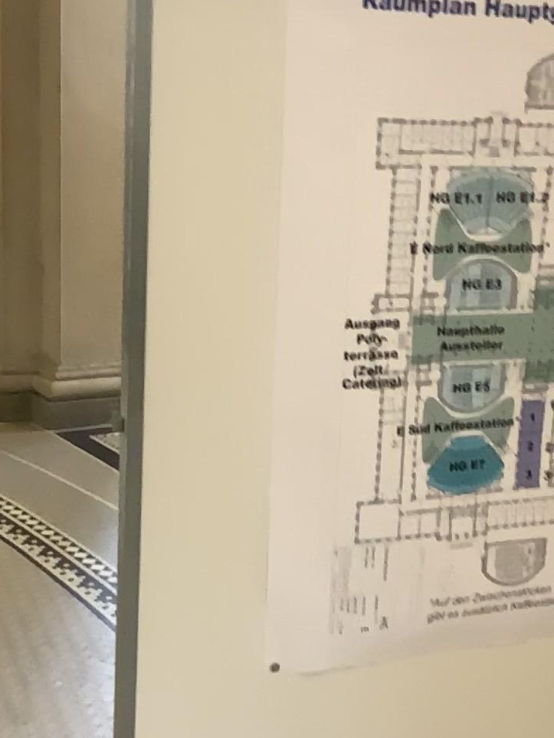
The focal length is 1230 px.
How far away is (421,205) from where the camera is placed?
1.82 m

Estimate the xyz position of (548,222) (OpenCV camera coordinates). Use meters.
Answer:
(0.41, -0.22, 1.90)

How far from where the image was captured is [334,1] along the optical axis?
171cm

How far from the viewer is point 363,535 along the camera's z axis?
6.25ft

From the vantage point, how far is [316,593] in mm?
1901

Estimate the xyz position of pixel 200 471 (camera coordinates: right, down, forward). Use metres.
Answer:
(-0.11, 0.15, 1.79)

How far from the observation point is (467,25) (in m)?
1.79

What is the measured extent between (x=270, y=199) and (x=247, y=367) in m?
0.24

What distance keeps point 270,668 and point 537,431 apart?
22.5 inches

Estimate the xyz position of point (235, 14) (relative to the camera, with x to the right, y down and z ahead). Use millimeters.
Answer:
(-54, -467, 1670)

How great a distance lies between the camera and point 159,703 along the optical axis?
1853 mm

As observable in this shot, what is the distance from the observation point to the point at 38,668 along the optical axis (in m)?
3.27

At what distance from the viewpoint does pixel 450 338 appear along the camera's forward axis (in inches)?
74.5

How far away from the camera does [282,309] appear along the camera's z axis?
5.84 ft
